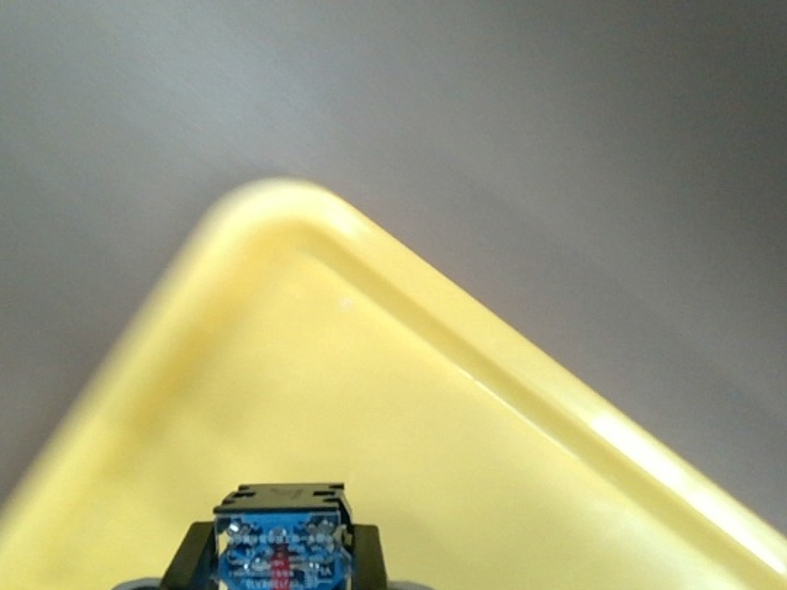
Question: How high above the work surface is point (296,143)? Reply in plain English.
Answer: It's 0.0 inches up.

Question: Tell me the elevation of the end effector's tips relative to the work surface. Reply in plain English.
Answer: The tips are 3.7 inches up.

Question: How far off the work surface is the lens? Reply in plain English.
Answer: It's 9.8 inches up.

